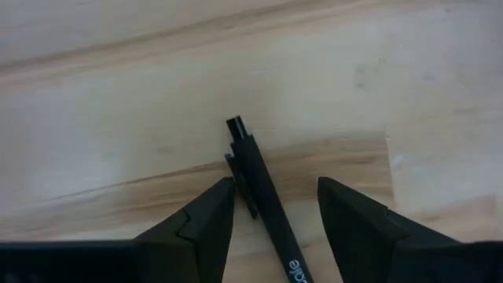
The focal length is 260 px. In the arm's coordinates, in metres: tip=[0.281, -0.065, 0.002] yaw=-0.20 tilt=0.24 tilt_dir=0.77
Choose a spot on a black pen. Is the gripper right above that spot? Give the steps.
Black pen: at (258, 189)
Spot straight below the gripper: (275, 185)
Error right in the picture: about -0.008 m
Error up in the picture: about -0.002 m
Picture right, in the arm's axes = (cos(yaw), sin(yaw)) = (cos(-0.20), sin(-0.20)) = (0.980, -0.199)
Picture up, in the arm's axes = (-sin(yaw), cos(yaw)) = (0.199, 0.980)
Move = error right * picture right + error up * picture up = -0.008 * (0.980, -0.199) + (-0.002) * (0.199, 0.980) = (-0.008, 0.000) m
Goal = tip + move = (0.281, -0.065) + (-0.008, 0.000) = (0.273, -0.065) m
Length of the move = sqrt((-0.008)^2 + 0.000^2) = 0.008 m
Lined up (within 0.02 m)? 0.008 < 0.02, so yes
